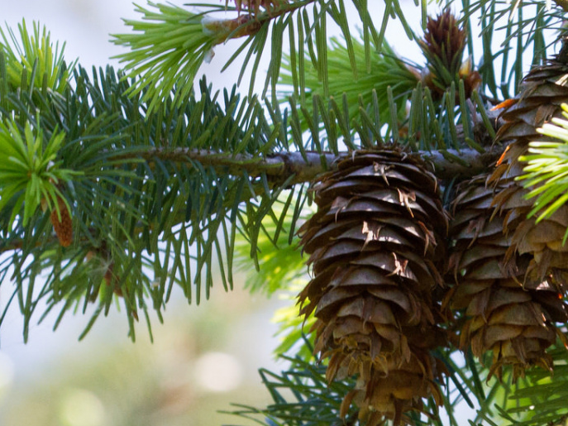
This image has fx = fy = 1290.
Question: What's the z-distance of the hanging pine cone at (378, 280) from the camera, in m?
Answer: approximately 0.325 m

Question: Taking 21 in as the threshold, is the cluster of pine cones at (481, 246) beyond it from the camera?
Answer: no

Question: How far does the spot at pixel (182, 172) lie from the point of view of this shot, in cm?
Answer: approximately 35.8 cm

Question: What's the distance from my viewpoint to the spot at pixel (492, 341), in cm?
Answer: approximately 32.8 cm

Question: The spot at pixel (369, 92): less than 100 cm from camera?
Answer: yes

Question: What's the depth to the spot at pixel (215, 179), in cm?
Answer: approximately 36.2 cm

